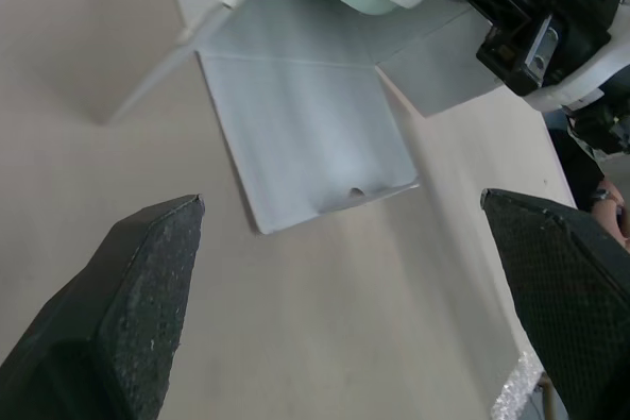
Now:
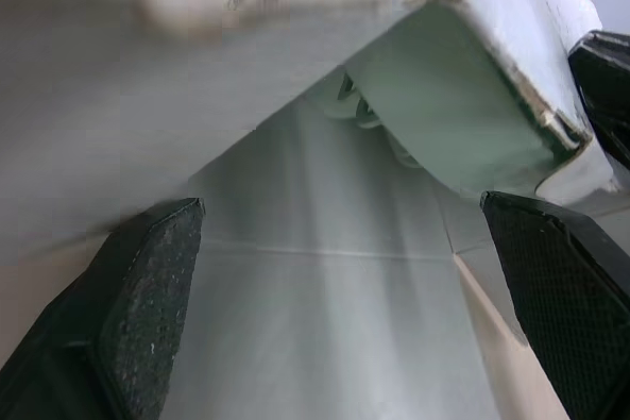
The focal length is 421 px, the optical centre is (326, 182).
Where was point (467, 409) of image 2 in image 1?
[388, 153]
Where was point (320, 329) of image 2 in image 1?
[293, 100]
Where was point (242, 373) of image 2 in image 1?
[258, 113]
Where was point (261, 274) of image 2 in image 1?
[257, 71]
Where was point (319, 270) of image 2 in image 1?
[287, 71]
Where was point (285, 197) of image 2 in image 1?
[261, 30]
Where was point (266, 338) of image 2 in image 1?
[265, 101]
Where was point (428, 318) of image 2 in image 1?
[358, 103]
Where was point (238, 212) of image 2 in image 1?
[238, 38]
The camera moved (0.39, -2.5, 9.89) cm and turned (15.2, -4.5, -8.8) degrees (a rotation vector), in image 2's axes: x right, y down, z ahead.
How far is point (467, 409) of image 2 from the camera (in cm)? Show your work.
Match in image 1: (388, 153)
Lens distortion: small
With the camera's turn undone = (388, 153) rotated by (-15.2, 4.5, 8.8) degrees = (419, 279)
Disparity in y = 279 - 409 = -130 px
Pixels from centre = 279 - 182 = 97 px
Depth = (focal length * move down - pixels from centre * move ahead) / disparity = (421 * (-2.5) - 97 * 9.89) / (-130) = (-1052.5 - 959.33) / (-130) = -2011.83 / (-130) = 15.5 cm
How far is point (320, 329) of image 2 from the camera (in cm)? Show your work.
Match in image 1: (293, 100)
Lens distortion: small
With the camera's turn undone = (293, 100) rotated by (-15.2, 4.5, 8.8) degrees = (331, 211)
Disparity in y = 211 - 329 = -118 px
Pixels from centre = 211 - 182 = 29 px
Depth = (focal length * move down - pixels from centre * move ahead) / disparity = (421 * (-2.5) - 29 * 9.89) / (-118) = (-1052.5 - 286.81) / (-118) = -1339.31 / (-118) = 11.4 cm
